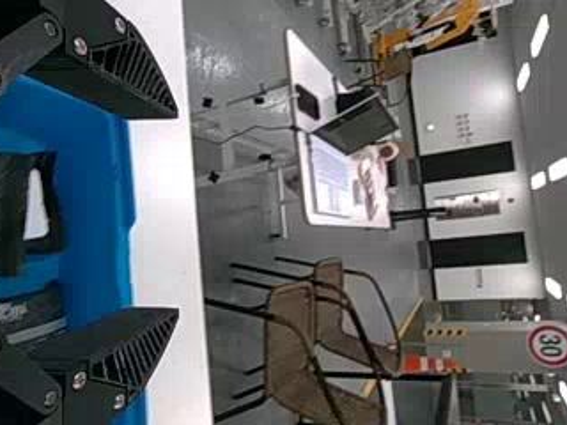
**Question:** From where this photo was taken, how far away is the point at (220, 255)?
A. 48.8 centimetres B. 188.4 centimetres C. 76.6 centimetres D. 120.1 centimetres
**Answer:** B

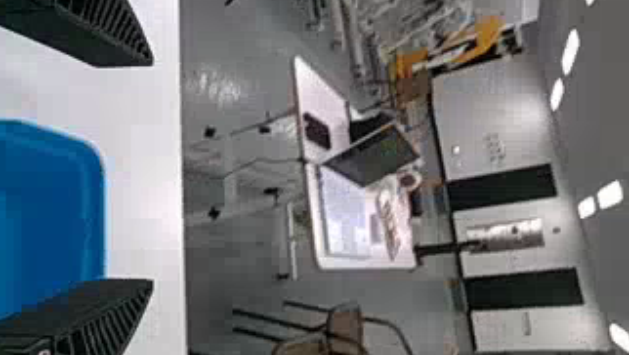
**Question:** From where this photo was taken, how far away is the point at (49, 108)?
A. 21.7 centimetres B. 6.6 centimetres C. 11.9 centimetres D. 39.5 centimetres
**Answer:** D

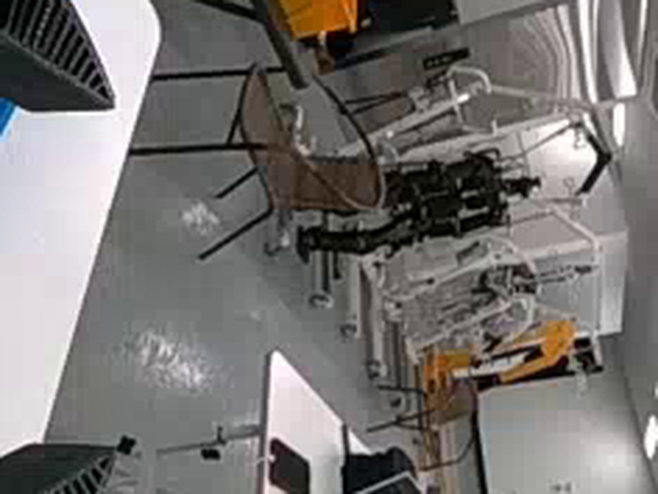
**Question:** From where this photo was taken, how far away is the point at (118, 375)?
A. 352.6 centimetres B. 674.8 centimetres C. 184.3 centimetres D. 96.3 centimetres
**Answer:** C

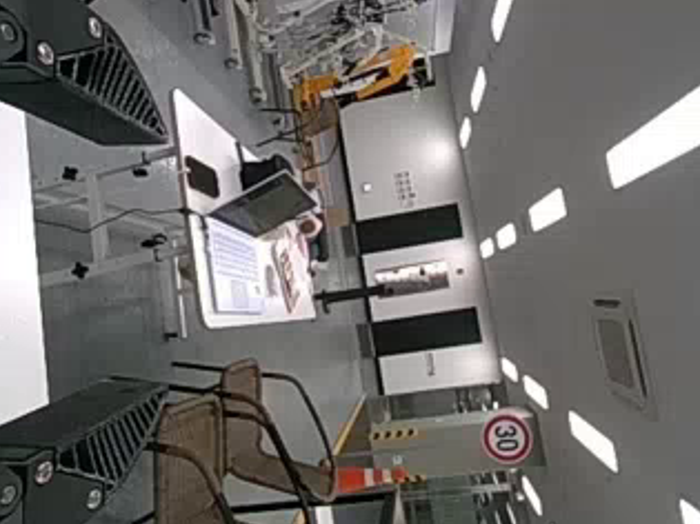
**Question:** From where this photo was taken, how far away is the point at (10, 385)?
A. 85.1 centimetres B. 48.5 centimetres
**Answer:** B

